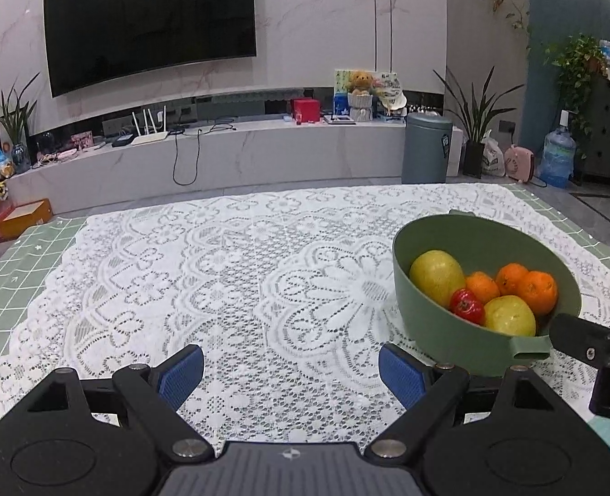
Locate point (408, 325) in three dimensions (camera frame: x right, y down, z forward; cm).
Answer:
(9.1, 6.7, 28.2)

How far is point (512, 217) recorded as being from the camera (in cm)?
54.5

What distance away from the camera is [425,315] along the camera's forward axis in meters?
0.25

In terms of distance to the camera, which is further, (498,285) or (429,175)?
(429,175)

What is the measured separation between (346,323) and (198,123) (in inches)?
70.06

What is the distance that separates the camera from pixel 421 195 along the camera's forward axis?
61.7 centimetres

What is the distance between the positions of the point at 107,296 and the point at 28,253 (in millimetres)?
271

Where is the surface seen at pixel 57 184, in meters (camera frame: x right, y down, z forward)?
(-1.401, -0.388, 1.536)

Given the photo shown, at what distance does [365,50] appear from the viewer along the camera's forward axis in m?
1.73

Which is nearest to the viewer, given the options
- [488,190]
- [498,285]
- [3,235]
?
[498,285]

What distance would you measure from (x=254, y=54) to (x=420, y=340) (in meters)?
1.75

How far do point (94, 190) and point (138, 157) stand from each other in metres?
0.34

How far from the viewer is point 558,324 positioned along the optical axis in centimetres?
13.0

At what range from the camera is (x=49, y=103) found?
4.883 ft

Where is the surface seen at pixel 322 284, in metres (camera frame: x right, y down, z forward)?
(0.021, 0.042, 0.388)

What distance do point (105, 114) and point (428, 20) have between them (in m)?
2.03

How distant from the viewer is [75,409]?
0.06 meters

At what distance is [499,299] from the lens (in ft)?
0.88

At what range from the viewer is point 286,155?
67.85 inches

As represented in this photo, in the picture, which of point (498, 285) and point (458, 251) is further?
point (458, 251)

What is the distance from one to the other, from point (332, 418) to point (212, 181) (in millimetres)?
1638

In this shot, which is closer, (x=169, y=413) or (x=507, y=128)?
(x=169, y=413)

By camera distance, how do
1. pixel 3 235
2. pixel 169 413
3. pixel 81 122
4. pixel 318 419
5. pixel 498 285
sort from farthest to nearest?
pixel 81 122, pixel 3 235, pixel 498 285, pixel 318 419, pixel 169 413
